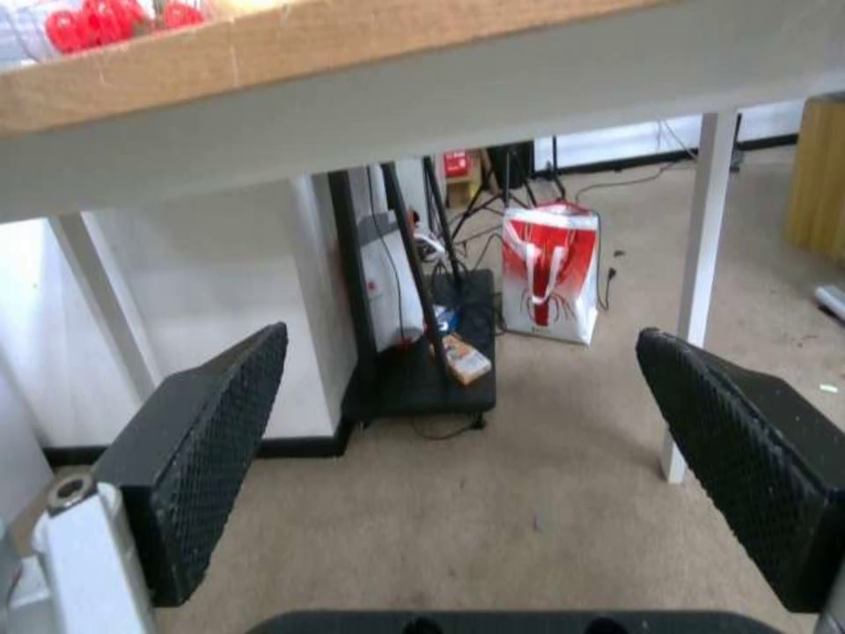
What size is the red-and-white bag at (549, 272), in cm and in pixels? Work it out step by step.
Real size ≈ 28.1 cm
Opposite edges: (502, 272), (597, 274)
Size in pixels = √((597 − 502)² + (274 − 272)²) = 95 px
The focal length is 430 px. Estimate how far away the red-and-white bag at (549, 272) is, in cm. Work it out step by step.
Depth = focal length × real size ÷ size in pixels = 430 × 28.1 ÷ 95 = 127.2 cm
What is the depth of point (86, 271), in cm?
88.7
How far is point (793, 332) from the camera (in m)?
1.209
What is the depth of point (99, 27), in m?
0.271
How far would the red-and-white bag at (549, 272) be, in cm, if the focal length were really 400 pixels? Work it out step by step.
Depth = focal length × real size ÷ size in pixels = 400 × 28.1 ÷ 95 = 118.3 cm
